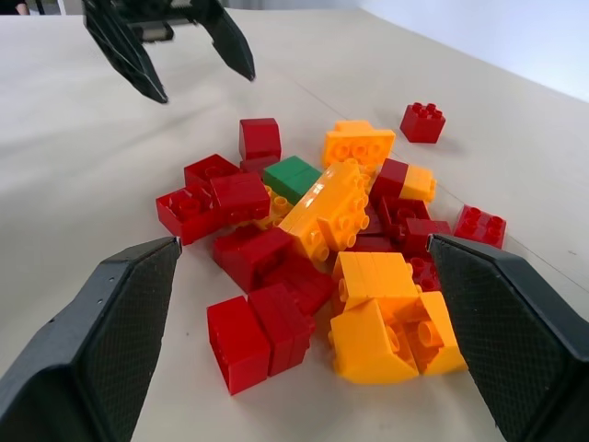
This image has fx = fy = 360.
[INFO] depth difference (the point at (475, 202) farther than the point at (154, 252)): 0.227 m.
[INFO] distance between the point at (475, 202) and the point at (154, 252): 0.299 m.
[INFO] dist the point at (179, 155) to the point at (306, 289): 0.181 m.
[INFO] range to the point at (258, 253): 0.197 m.
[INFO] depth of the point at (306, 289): 0.197 m.
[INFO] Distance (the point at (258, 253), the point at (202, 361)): 0.062 m.
